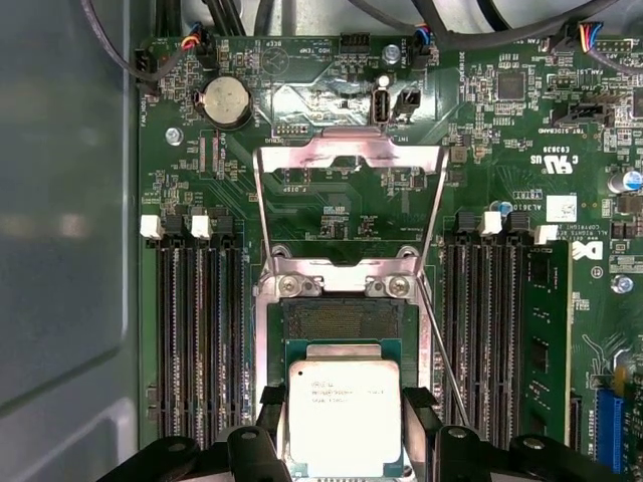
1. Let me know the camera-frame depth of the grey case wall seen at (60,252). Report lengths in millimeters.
approximately 129 millimeters
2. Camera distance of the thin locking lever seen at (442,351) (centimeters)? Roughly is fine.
approximately 17 centimeters
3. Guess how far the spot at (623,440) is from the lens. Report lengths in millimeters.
approximately 160 millimeters
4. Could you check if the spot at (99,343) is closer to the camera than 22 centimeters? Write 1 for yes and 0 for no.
1
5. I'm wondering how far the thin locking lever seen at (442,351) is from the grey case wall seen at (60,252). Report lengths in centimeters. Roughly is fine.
approximately 15 centimeters
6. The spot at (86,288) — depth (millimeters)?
approximately 143 millimeters
